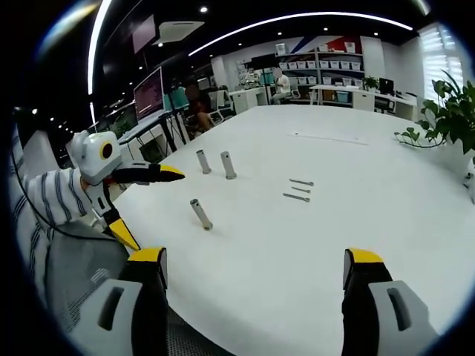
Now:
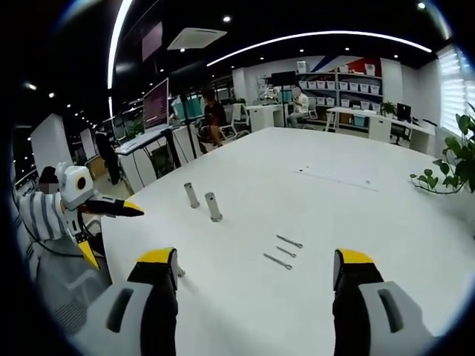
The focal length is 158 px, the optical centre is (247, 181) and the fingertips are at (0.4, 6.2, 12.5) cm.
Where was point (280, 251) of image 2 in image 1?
[295, 190]
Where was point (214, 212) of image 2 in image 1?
[229, 170]
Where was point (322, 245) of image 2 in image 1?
[329, 185]
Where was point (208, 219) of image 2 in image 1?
[223, 178]
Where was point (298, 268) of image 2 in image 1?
[315, 200]
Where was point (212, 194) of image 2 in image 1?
[227, 153]
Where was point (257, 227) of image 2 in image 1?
[270, 176]
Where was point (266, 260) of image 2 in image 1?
[286, 198]
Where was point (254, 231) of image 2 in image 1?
[269, 179]
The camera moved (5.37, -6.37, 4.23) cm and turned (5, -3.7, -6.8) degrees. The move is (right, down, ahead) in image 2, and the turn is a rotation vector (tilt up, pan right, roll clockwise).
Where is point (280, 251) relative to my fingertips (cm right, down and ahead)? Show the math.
Match in image 1: (295, 190)
Lens distortion: too large to triangulate
Depth by eye ≈ 24.6 cm
Right of the camera ≈ 5.6 cm
Down from the camera ≈ 11.8 cm
Offset = (right, down, depth) − fingertips = (5.6, 11.8, 24.6) − (0.4, 6.2, 12.5) = (5.2, 5.6, 12.1) cm
Between the fingers? no
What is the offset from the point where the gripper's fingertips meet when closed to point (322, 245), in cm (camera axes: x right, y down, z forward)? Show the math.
Match in image 1: (329, 185)
Lens distortion: too large to triangulate
Depth by eye ≈ 23.6 cm
Right of the camera ≈ 13.1 cm
Down from the camera ≈ 11.2 cm
Offset = (right, down, depth) − fingertips = (13.1, 11.2, 23.6) − (0.4, 6.2, 12.5) = (12.7, 5.0, 11.1) cm
Between the fingers? no
